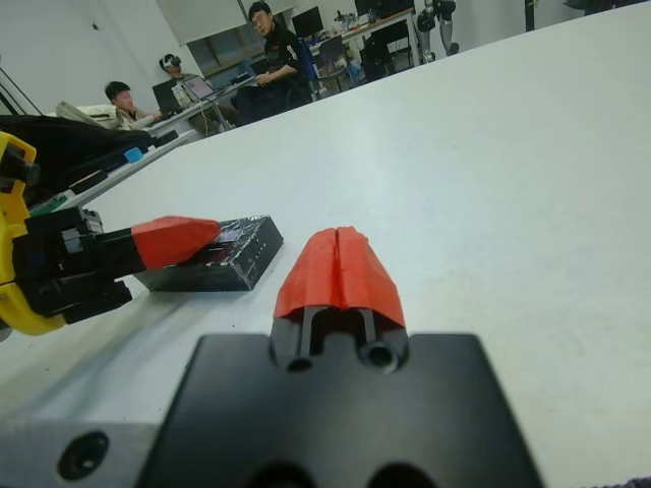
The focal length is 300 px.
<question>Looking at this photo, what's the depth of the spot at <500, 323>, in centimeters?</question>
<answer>Depth: 12.6 cm.</answer>
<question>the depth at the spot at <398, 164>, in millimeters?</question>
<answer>It's 281 mm away.</answer>
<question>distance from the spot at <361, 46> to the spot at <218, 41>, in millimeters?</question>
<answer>Around 1834 mm, point to point.</answer>
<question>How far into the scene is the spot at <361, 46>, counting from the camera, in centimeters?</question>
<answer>It's about 322.5 cm away.</answer>
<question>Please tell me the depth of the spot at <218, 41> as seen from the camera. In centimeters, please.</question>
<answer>Around 370.3 cm.</answer>
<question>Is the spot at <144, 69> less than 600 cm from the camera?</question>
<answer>yep</answer>
